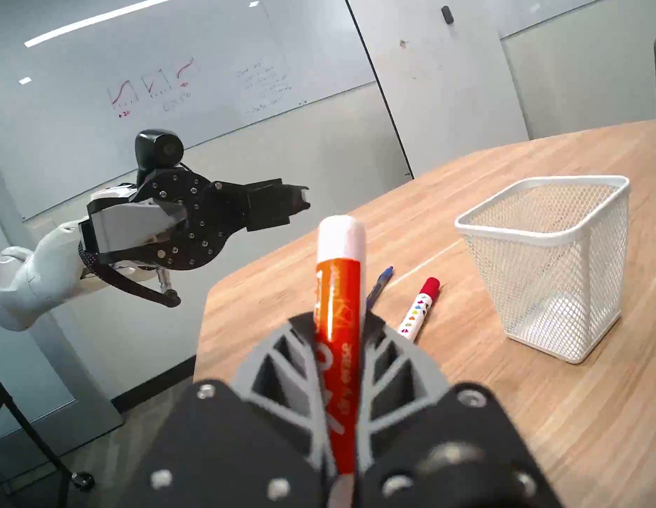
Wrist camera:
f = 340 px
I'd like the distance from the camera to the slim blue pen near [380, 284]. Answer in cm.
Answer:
Around 45.2 centimeters
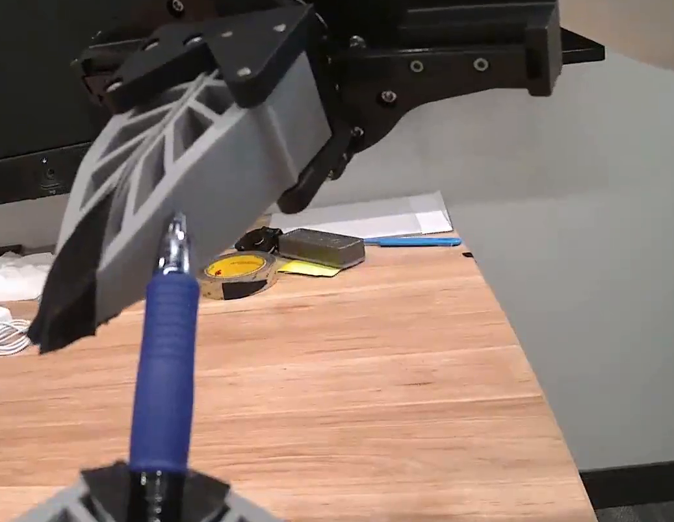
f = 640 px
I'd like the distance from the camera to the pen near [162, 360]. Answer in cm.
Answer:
Around 11.8 centimeters
